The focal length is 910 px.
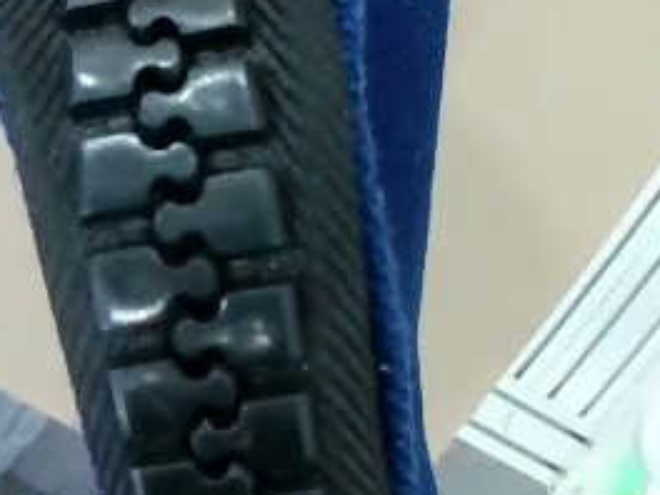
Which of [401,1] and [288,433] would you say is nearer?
[288,433]

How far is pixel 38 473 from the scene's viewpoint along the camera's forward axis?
1.54m

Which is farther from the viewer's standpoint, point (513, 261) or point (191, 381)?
point (513, 261)

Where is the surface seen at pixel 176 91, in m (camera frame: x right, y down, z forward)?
(-0.010, -0.011, 0.061)

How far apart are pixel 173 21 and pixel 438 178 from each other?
35.8 cm

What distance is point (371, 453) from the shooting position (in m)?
0.07

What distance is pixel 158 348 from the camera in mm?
64

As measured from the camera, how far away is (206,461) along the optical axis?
0.217ft

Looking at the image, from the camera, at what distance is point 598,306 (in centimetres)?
59.7

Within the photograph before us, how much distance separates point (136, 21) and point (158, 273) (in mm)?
18

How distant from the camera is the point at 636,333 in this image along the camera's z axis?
1.984 feet

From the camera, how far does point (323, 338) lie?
0.07 meters

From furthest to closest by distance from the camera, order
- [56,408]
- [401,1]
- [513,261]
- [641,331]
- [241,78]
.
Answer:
1. [641,331]
2. [56,408]
3. [513,261]
4. [401,1]
5. [241,78]

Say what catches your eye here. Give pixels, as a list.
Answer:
- pouch [373, 128]

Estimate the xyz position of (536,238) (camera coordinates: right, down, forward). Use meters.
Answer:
(0.098, -0.004, 0.424)

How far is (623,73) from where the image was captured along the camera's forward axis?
394 millimetres
